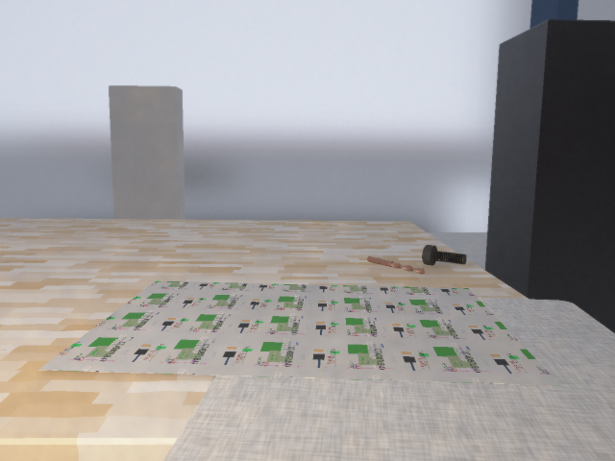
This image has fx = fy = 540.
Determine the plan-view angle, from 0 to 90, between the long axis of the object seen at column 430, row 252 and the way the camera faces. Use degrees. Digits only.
56
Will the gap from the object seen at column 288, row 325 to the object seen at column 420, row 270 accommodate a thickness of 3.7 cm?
Yes.
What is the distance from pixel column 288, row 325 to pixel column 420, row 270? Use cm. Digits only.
21.8
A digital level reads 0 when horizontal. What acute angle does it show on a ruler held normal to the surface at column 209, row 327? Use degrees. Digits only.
90
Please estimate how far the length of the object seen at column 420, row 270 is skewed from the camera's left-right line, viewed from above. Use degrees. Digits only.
51
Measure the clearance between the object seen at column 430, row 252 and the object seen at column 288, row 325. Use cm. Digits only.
8.3
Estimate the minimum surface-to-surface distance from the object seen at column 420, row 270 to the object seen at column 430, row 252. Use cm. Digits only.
2.8
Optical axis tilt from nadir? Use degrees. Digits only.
81
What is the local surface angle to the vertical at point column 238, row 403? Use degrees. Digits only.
90
